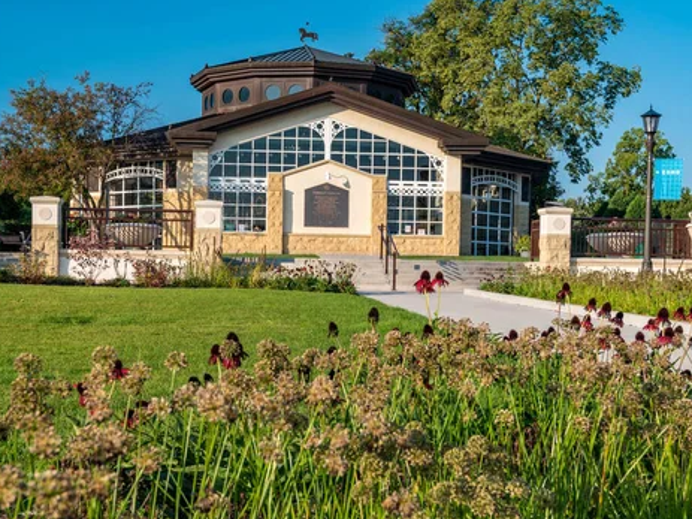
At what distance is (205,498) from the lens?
1988 mm

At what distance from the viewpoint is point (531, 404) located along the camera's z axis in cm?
445

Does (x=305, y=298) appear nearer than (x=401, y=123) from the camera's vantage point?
Yes

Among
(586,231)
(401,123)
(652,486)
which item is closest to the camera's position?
(652,486)

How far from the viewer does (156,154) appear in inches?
1169

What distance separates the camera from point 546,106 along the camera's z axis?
38921 millimetres

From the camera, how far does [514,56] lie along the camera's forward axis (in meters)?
40.9

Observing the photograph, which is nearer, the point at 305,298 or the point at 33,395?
the point at 33,395

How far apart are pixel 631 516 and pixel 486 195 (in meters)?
28.7

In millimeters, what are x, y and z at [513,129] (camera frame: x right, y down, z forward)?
(8043, -6249, 39141)

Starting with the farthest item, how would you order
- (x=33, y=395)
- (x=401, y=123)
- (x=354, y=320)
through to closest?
(x=401, y=123) > (x=354, y=320) > (x=33, y=395)

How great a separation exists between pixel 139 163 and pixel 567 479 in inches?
1144

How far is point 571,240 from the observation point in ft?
77.5

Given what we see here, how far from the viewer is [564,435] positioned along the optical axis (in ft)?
11.6

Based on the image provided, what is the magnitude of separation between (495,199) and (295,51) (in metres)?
11.2

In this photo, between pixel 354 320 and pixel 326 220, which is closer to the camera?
pixel 354 320

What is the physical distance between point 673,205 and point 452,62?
1656cm

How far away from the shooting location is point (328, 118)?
96.3 feet

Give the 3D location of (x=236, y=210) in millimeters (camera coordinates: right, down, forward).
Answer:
(-3870, -1753, 29048)

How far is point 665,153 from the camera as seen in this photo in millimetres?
50953

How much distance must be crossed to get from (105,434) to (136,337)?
781 cm

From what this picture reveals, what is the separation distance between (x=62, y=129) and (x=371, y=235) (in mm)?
11482

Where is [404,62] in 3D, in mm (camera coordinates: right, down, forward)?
(3304, -11184, 46175)
